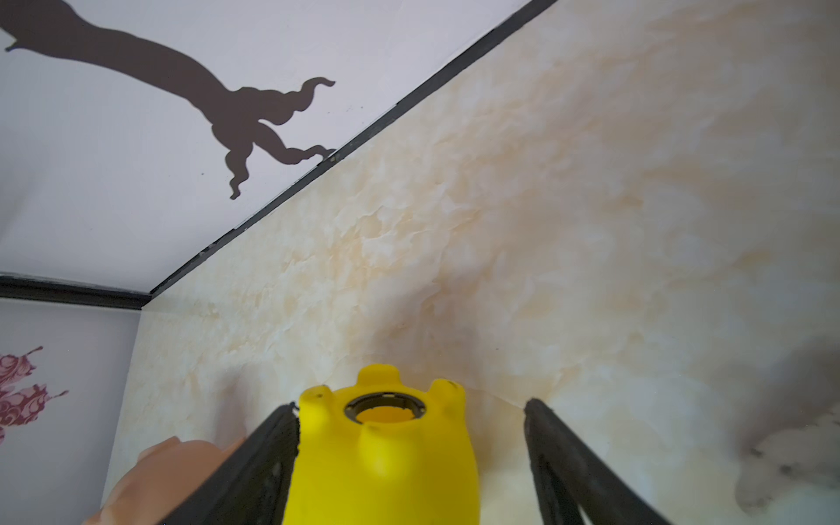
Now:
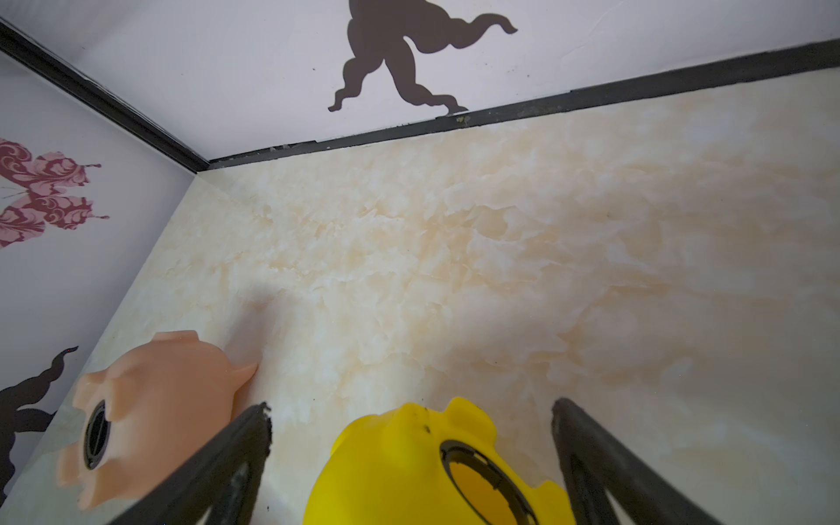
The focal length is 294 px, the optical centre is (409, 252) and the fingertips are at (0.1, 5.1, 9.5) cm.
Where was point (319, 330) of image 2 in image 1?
[282, 379]
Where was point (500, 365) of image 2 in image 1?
[406, 324]
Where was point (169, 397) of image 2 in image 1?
[166, 497]
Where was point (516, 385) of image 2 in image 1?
[419, 332]
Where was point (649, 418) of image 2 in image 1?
[495, 303]
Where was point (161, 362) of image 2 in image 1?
[150, 474]
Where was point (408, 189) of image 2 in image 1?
[311, 231]
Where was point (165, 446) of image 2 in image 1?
out of view
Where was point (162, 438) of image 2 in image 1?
out of view
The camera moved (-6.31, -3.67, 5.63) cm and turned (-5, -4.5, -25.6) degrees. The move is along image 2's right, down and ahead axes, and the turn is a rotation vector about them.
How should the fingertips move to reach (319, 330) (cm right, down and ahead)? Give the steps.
Same point in image 1: (282, 379)
Lens distortion: small, but non-square pixels can throw off triangulation
Estimated depth ≈ 28.6 cm
Right of the camera ≈ -8.8 cm
Down from the camera ≈ 7.1 cm
Offset = (right, down, depth) − fingertips = (-8.8, 7.1, 28.6) − (0.1, 5.1, 9.5) = (-8.9, 2.0, 19.1) cm
Between the fingers? no
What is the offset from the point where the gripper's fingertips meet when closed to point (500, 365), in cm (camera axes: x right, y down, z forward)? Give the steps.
Same point in image 1: (406, 324)
Lens distortion: small
Corrected for the turn = (406, 324) rotated by (5, 4.5, 25.6) degrees = (404, 295)
Disparity in x = 404 − 500 = -96 px
Pixels from centre = 404 − 409 = -5 px
Depth = (focal length × move right − pixels from centre × move ahead) / disparity = (294 × (-6.31) − (-5) × 5.63) / (-96) = (-1855.14 − (-28.15)) / (-96) = -1826.99 / (-96) = 19.0 cm
Right of the camera ≈ 6.0 cm
Down from the camera ≈ 6.8 cm
Offset = (right, down, depth) − fingertips = (6.0, 6.8, 19.0) − (0.1, 5.1, 9.5) = (5.9, 1.7, 9.5) cm
Between the fingers? no
